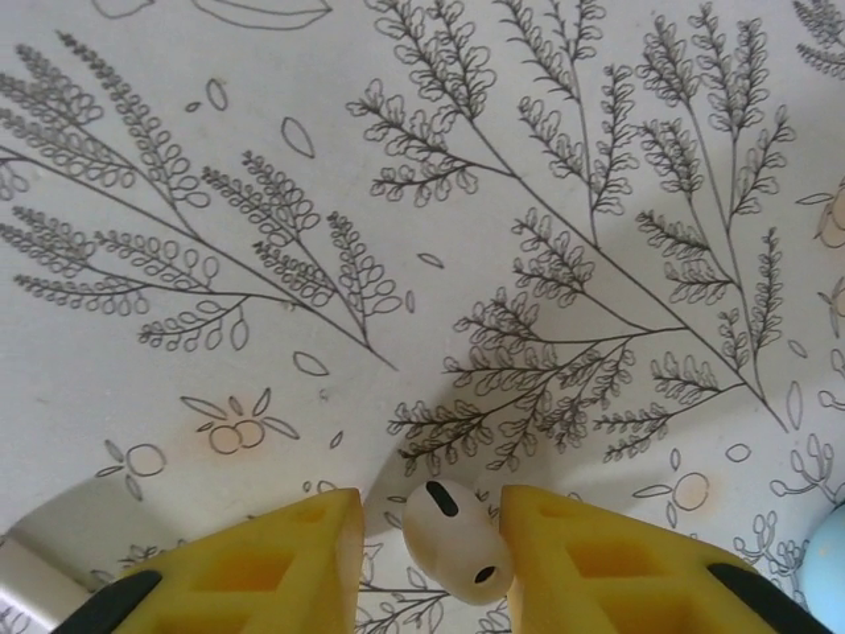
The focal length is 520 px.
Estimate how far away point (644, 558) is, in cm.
6.8
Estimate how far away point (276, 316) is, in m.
0.085
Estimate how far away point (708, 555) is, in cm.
6.5
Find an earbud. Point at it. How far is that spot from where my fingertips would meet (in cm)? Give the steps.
Where the fingertips would meet: at (432, 513), depth: about 9.3 cm
Earbud: at (453, 540), depth: about 8.5 cm
Ahead = object depth - fingertip depth = 8.5 - 9.3 = -0.8 cm
Right of the fingertips: about 0.3 cm
Down from the fingertips: about 0.1 cm
Straight-line distance = sqrt(ahead^2 + right^2 + down^2) = sqrt((-0.8)^2 + 0.3^2 + 0.1^2) = 0.9 cm
